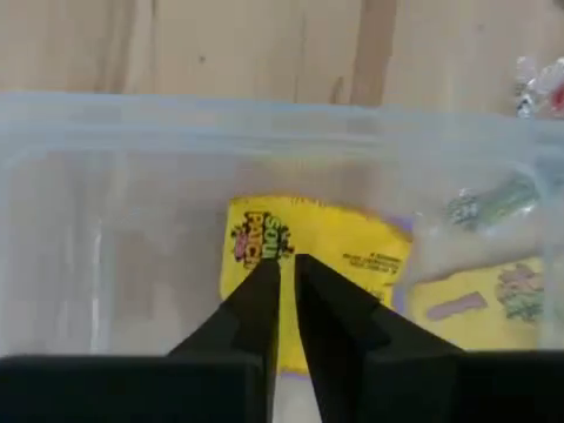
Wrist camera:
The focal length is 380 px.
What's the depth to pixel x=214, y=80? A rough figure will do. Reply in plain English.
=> Relative to the camera, pixel x=214, y=80 sits at a depth of 6 in.
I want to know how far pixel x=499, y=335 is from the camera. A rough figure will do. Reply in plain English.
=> From the viewpoint of this photo, pixel x=499, y=335 is 7 in away.
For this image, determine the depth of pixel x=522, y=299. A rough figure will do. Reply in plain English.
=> The estimated depth of pixel x=522, y=299 from the camera is 7 in.
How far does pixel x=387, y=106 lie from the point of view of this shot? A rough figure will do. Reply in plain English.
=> By my estimate, pixel x=387, y=106 is 7 in from the camera.
